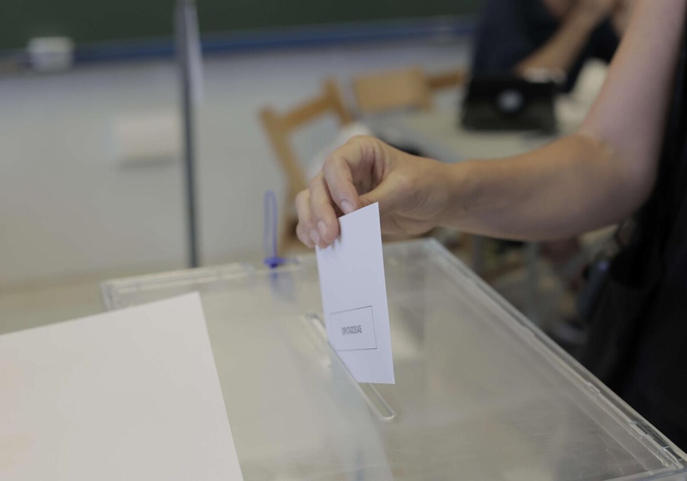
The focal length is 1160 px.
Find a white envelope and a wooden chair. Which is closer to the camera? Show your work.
White envelope: pixel (358, 296), depth ≈ 122.9 cm
Wooden chair: pixel (288, 154), depth ≈ 283.5 cm
Compare the depths: 122.9 < 283.5
Closer: white envelope
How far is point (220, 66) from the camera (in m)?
3.58
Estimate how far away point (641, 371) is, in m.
1.46
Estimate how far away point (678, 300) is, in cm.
142.8
